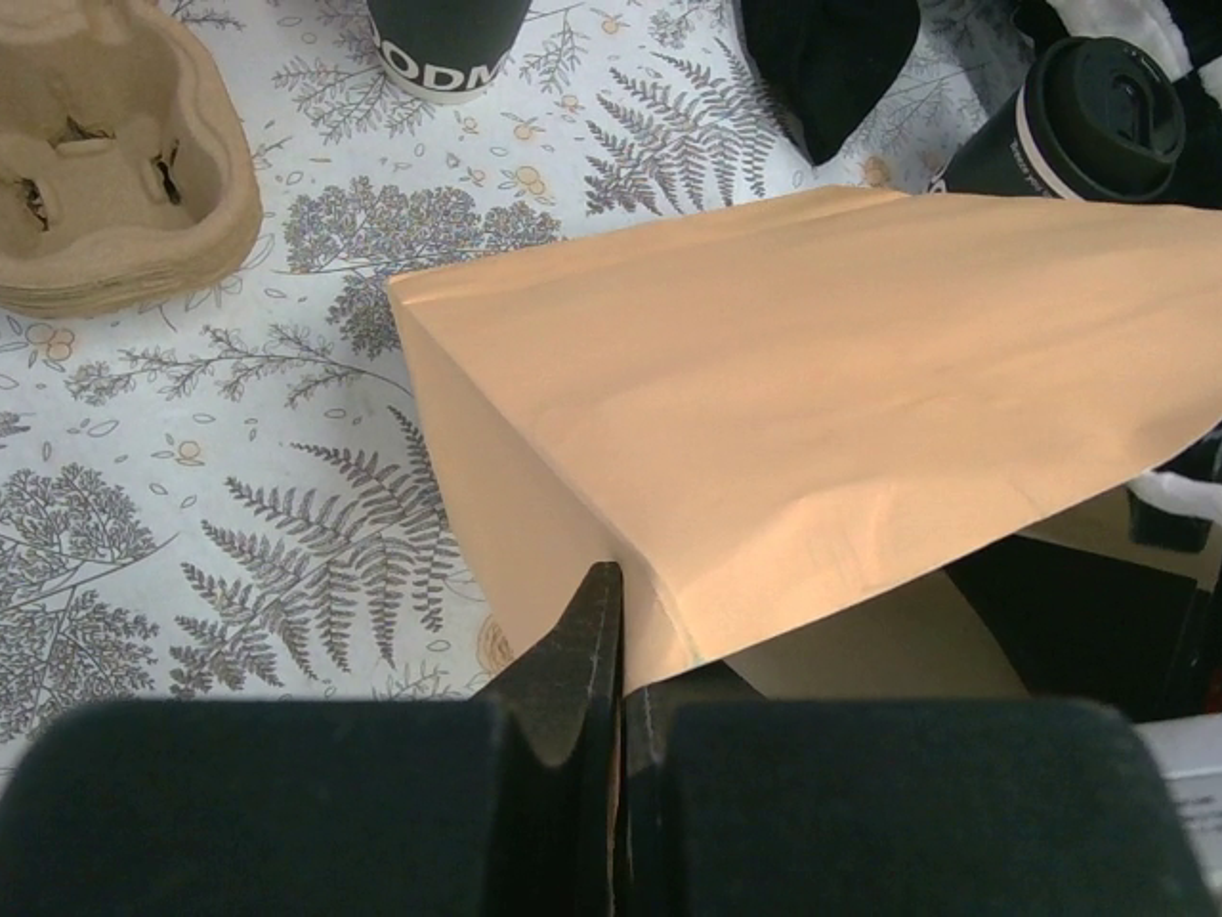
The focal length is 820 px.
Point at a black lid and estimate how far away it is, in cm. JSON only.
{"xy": [1098, 106], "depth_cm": 37.9}
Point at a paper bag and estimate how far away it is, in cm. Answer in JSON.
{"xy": [774, 396], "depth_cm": 18.0}
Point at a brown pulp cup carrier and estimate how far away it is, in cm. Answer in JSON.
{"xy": [48, 104], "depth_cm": 30.1}
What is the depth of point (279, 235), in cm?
36.2
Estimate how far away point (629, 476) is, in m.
0.16
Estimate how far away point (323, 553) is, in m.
0.34
